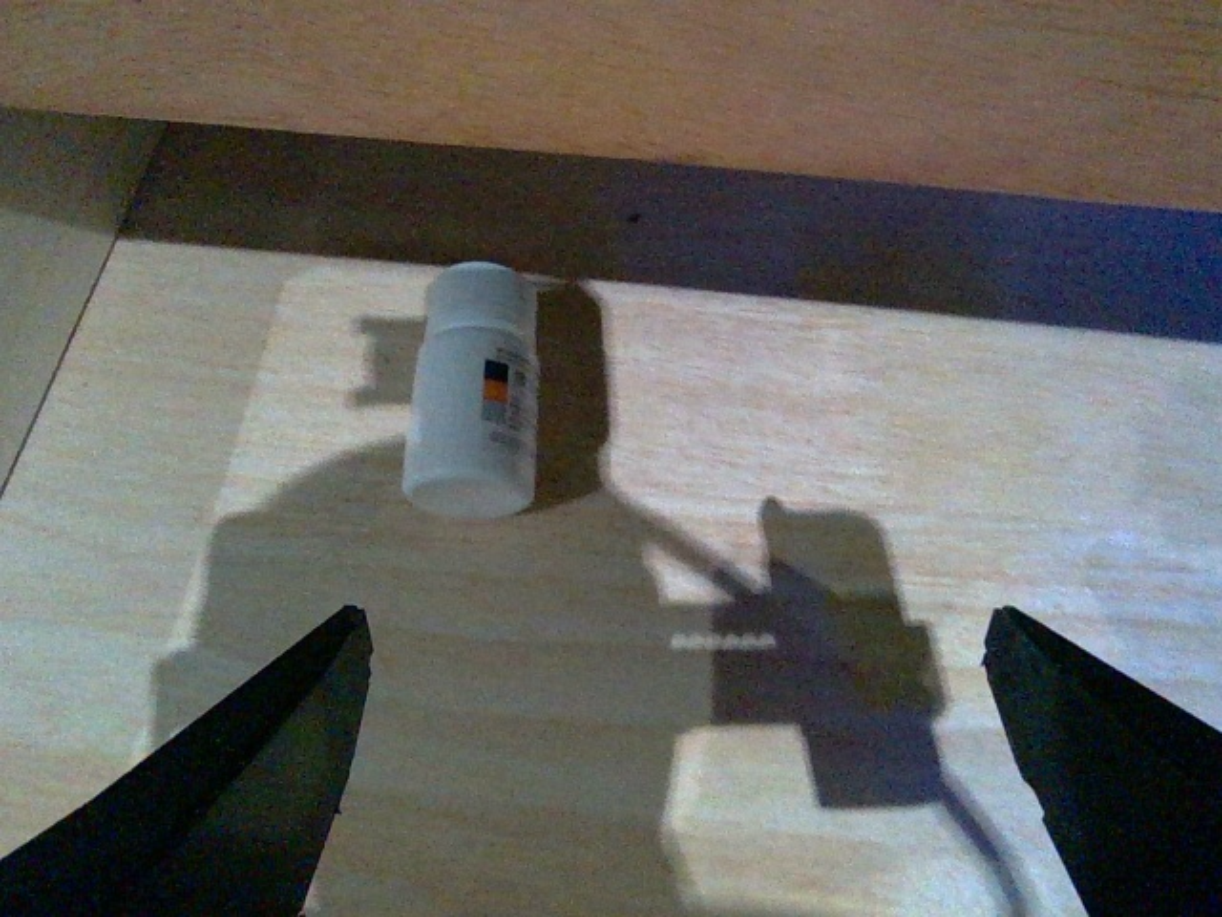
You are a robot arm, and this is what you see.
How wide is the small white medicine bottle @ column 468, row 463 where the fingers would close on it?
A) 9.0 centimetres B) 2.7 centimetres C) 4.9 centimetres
B

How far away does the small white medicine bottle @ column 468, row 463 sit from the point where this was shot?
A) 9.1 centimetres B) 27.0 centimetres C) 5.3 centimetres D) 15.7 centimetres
D

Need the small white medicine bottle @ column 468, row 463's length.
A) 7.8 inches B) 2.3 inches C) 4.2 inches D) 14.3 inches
B

